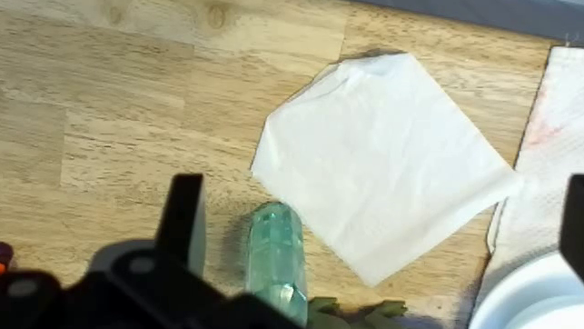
Does the spot at (569, 294) lie beyond 100 cm of the camera? (Y/N)
N
Report the depth value at the white napkin @ (375, 168). Round it.
Relative to the camera, the white napkin @ (375, 168) sits at a depth of 49 cm.
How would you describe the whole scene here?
A light wood tabletop is seen from above, with a slightly rumpled white napkin or cloth lying near the middle and a translucent green object that looks like a bottle just below it. On the right are a textured white towel with faint pinkish marks and a round white dish that is partly cut off, while some green, bumpy shapes peek in at the bottom. Black parts that appear to belong to the gripper intrude from the lower left and the right edge.
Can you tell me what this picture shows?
It's a view from above of a wooden surface with a white napkin or cloth, a translucent green object, a textured white towel and part of a white dish, with dark gripper parts at the edges.
